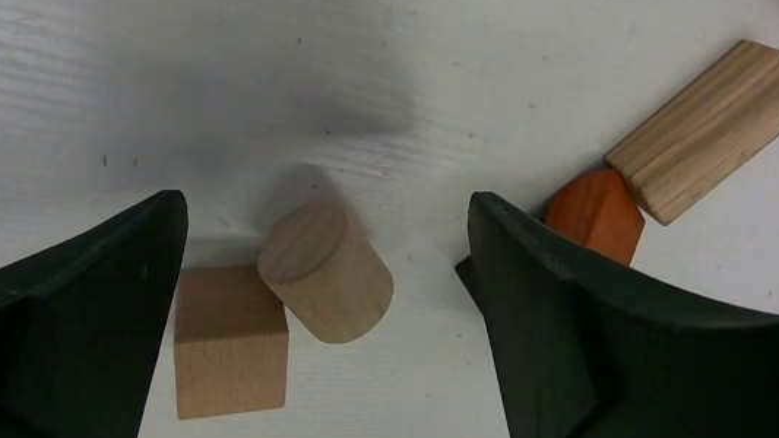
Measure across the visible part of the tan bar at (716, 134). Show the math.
Physical span ≈ 3.2 cm
Opposite edges: (681, 92), (741, 165)
Span in pixels = √((741 - 681)² + (165 - 92)²) = 94 px
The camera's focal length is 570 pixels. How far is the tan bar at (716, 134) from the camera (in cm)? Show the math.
Depth = focal length · physical span / span in pixels = 570 · 3.2 / 94 = 19.4 cm
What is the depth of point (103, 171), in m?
0.15
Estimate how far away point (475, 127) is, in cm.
17.5
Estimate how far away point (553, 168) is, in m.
0.19
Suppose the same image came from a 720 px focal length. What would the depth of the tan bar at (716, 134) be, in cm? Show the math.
Depth = focal length · physical span / span in pixels = 720 · 3.2 / 94 = 24.5 cm
